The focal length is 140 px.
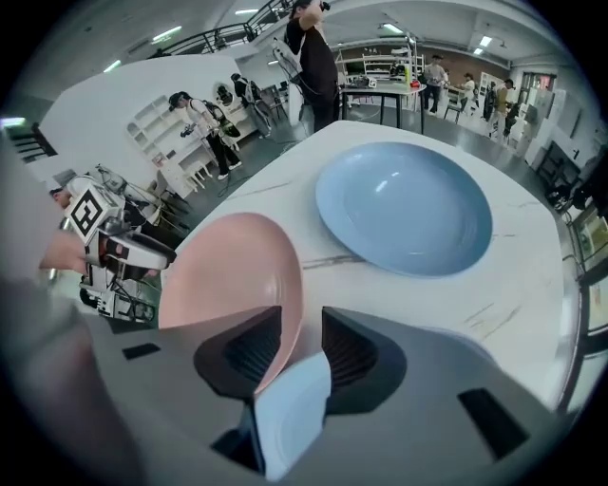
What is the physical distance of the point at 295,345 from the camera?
0.442ft

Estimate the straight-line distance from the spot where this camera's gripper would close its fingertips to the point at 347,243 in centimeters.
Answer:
8.1

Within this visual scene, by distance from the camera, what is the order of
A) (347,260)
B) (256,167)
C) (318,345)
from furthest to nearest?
(256,167) > (347,260) > (318,345)

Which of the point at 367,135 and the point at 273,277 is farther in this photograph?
the point at 367,135

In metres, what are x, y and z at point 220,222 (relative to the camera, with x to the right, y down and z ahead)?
(-0.136, -0.029, 0.221)

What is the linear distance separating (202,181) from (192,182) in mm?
218

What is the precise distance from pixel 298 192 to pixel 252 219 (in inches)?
4.04

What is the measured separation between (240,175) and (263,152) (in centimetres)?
65.3

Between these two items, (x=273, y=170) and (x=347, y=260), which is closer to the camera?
(x=347, y=260)

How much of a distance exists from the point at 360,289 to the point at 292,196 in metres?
0.189

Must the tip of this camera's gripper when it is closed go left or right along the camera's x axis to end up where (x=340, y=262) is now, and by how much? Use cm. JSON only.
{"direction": "right", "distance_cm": 5.3}

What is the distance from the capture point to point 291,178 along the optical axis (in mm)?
285

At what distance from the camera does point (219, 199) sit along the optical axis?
6.199ft

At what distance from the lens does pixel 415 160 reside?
0.199m

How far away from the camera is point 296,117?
104.9 centimetres

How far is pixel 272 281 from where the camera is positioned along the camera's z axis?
18.2cm

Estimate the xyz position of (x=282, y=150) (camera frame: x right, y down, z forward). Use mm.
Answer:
(-316, -1455, 2104)

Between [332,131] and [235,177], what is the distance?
2.243 m

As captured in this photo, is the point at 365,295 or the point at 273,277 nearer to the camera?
the point at 365,295

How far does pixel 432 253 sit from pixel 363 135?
339mm

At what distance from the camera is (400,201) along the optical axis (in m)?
0.186

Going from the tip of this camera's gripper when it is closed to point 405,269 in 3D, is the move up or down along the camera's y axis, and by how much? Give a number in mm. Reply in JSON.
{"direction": "up", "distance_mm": 24}

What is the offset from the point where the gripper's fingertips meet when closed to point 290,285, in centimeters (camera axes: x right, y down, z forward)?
(-0.7, -0.1, 5.3)

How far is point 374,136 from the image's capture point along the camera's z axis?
0.971 ft

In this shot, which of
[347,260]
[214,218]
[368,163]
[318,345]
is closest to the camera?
[318,345]

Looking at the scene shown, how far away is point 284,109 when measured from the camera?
3.565 meters

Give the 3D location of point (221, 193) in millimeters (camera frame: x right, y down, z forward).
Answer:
(-1228, -717, 1978)
